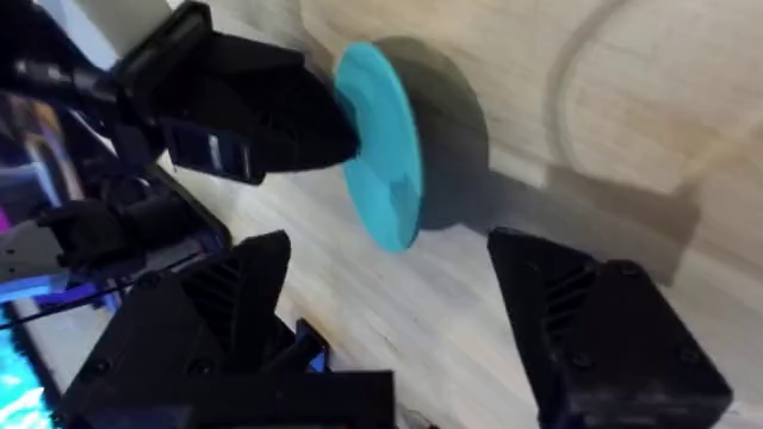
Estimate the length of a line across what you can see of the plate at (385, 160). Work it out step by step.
Physical span ≈ 11.1 cm
Opposite edges: (369, 42), (392, 250)
Span in pixels = √((392 − 369)² + (250 − 42)²) = 209 px
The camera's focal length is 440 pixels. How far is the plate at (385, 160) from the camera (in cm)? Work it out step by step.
Distance from the camera = focal length × physical span / span in pixels = 440 × 11.1 / 209 = 23.4 cm
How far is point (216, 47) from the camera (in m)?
0.263
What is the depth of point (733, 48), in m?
0.143
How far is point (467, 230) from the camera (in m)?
0.251
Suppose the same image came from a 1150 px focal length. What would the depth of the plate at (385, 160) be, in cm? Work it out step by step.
Distance from the camera = focal length × physical span / span in pixels = 1150 × 11.1 / 209 = 61.1 cm
